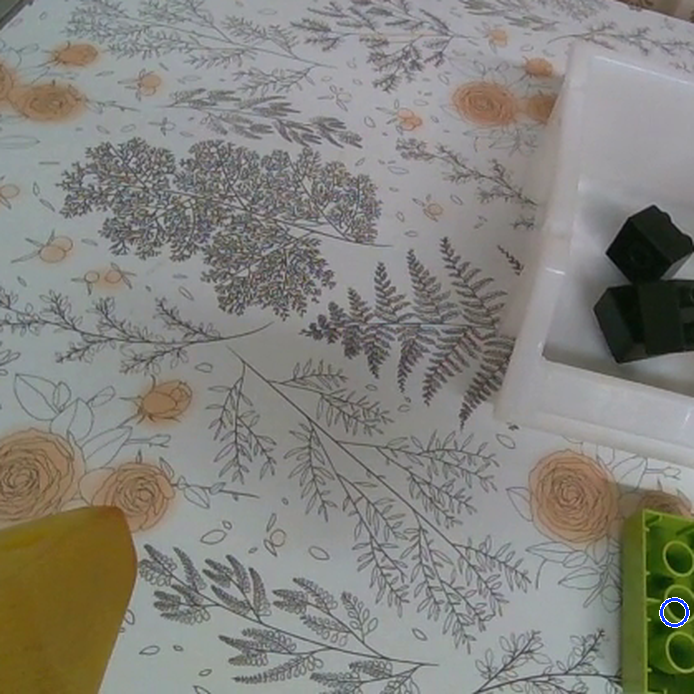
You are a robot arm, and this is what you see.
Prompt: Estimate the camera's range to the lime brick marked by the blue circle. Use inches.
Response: Somewhere near 9.6 inches.

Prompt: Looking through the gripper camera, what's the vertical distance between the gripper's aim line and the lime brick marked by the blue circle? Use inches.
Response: Jog 5.6 inches down.

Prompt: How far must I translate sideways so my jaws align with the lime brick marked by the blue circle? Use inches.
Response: That's 3.4 inches to the right.

